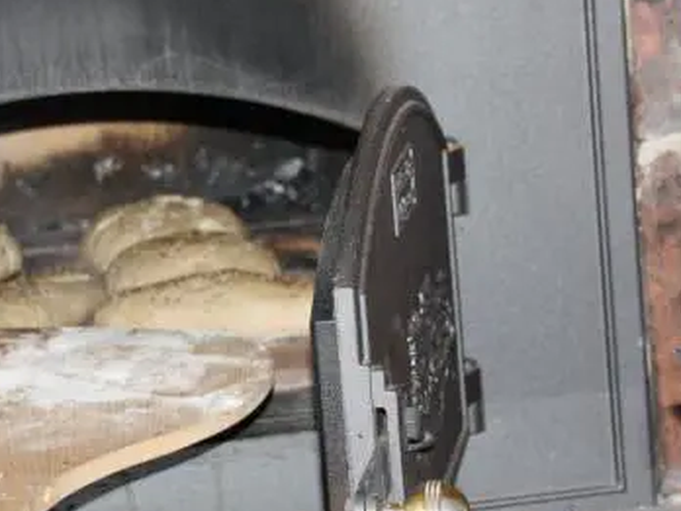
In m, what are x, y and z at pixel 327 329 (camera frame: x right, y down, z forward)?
(-0.01, 0.06, 1.37)

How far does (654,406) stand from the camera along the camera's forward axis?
6.82 feet

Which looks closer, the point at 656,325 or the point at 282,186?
the point at 656,325

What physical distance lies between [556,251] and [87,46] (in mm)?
585

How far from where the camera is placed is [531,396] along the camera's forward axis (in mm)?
2060

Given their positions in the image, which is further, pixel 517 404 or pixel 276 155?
pixel 276 155

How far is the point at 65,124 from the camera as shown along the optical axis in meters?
2.57

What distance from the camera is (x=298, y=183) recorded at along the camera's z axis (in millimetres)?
2649

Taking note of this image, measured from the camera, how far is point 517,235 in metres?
2.02

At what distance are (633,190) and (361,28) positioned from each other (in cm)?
36

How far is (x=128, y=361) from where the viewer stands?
5.94 ft

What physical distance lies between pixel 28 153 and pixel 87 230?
14 cm

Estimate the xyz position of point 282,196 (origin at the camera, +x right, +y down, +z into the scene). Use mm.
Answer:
(-87, -88, 2637)

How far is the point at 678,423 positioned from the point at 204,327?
0.58 m

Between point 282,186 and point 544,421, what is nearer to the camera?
point 544,421

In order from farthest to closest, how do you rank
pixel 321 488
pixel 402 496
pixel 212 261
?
pixel 212 261, pixel 321 488, pixel 402 496

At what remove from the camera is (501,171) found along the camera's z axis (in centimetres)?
201

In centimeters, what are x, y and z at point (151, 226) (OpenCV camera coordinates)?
(-26, -4, 245)

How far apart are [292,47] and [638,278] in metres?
0.48

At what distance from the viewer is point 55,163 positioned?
259 centimetres

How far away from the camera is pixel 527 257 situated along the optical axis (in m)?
2.03

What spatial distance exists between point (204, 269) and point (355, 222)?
3.01ft

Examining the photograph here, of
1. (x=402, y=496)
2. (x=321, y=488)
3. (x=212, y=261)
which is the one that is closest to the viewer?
(x=402, y=496)
